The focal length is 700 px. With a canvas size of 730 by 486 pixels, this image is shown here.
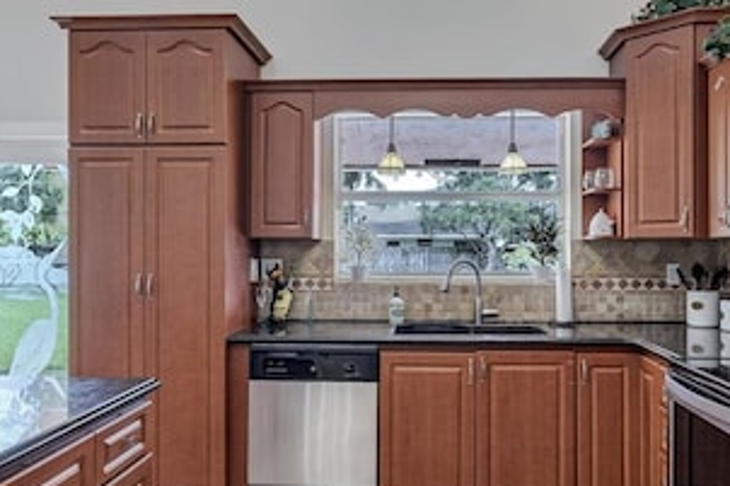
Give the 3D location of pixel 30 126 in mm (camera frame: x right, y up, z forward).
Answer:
(-2003, 692, 4279)

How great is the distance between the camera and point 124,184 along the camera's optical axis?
3521 mm

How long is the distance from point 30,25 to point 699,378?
163 inches

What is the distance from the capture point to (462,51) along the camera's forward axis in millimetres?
4131

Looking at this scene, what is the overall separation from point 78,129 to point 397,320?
1.96 meters

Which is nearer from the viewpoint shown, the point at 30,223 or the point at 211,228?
the point at 211,228

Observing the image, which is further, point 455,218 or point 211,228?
point 455,218

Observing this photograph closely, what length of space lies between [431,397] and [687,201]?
62.9 inches

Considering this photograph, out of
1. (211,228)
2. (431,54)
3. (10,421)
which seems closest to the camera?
(10,421)

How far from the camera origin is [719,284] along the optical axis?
3.80 metres

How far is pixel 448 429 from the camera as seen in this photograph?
335 cm

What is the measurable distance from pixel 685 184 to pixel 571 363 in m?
1.06

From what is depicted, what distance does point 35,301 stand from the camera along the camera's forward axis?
434 cm

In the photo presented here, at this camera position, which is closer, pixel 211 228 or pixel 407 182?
pixel 211 228

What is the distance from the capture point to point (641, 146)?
358cm

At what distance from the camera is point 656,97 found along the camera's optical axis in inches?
139

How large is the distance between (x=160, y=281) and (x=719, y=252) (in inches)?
119

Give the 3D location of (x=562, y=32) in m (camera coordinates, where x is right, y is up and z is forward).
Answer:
(1.16, 1.23, 4.08)

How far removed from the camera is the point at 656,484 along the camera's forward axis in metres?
3.03

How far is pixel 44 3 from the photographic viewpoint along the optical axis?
433cm

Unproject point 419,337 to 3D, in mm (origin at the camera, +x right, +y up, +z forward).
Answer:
(273, -467, 3405)

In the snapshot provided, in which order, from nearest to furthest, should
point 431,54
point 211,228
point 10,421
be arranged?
point 10,421, point 211,228, point 431,54

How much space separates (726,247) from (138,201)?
10.3 ft
